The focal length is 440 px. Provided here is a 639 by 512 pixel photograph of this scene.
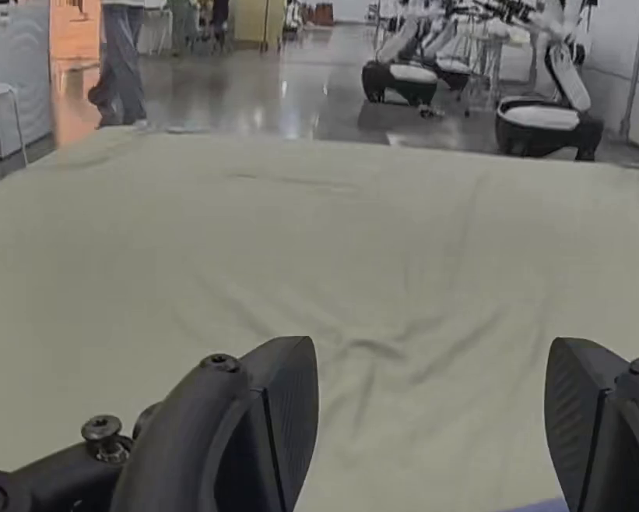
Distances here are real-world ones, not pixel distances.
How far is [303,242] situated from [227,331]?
0.744 feet

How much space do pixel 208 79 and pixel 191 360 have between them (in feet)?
17.051

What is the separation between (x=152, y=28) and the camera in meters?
6.368

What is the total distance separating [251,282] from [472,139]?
2.889 m

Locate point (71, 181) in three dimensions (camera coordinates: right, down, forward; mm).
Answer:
(-530, -124, 852)

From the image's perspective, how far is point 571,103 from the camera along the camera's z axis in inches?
96.08

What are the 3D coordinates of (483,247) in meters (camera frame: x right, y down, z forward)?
(0.260, -0.008, 0.674)

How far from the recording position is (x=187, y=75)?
17.347ft

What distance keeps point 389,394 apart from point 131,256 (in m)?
0.419

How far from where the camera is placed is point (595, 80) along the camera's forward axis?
342.4cm

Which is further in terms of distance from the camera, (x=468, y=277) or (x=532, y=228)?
(x=532, y=228)

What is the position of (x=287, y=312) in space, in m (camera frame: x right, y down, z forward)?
(-0.039, 0.069, 0.539)

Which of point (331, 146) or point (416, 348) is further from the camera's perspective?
point (331, 146)

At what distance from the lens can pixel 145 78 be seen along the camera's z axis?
5.105 metres

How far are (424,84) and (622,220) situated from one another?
3363 mm

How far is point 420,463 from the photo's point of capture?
351 millimetres

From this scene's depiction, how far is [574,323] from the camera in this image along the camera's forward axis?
1.627 ft

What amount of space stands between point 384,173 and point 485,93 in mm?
4289

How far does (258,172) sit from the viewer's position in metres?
0.944

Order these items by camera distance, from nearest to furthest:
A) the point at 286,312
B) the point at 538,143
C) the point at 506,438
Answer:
the point at 506,438 < the point at 286,312 < the point at 538,143

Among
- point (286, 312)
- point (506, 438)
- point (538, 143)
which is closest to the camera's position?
point (506, 438)

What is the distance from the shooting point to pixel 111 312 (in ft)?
1.694

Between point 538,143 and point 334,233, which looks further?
point 538,143
